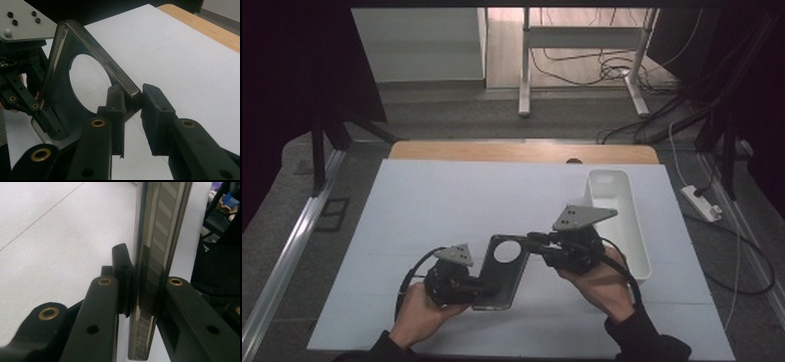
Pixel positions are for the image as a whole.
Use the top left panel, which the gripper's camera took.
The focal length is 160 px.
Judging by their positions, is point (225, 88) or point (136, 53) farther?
point (136, 53)

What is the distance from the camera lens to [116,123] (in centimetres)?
7.5

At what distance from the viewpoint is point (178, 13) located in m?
0.56

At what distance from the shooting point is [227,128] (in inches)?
10.46

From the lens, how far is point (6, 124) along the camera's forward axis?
0.953 feet

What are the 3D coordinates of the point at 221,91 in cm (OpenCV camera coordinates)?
(19.5, 0.2, 31.4)

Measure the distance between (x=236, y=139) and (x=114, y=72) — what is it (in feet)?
0.84

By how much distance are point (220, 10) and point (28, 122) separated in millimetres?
1883

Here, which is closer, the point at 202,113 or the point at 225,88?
the point at 202,113

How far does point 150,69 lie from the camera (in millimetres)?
361

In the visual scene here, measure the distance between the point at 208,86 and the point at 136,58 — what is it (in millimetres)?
163

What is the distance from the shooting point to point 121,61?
1.260 ft

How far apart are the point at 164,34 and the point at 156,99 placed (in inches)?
15.96

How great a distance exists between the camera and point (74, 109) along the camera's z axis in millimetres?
164

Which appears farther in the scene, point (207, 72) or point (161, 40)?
point (161, 40)

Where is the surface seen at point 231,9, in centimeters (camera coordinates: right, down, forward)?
(101.1, -72.6, 148.3)

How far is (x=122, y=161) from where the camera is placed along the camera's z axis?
0.785ft

